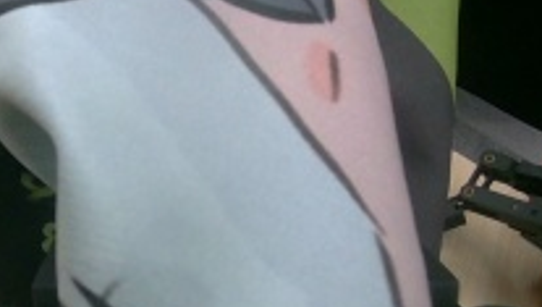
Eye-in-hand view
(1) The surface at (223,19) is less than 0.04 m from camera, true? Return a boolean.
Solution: False
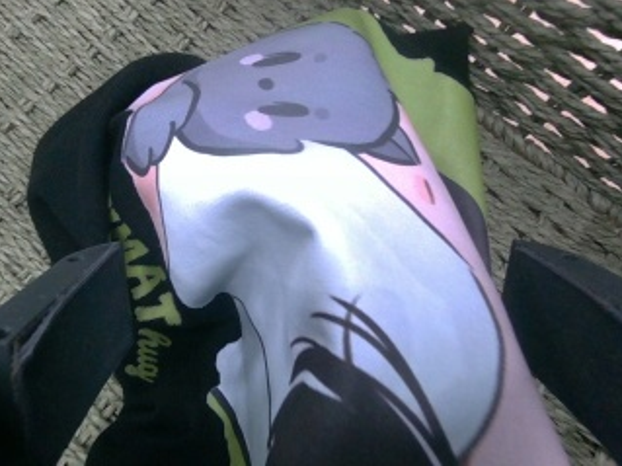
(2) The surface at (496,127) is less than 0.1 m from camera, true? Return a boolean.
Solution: False
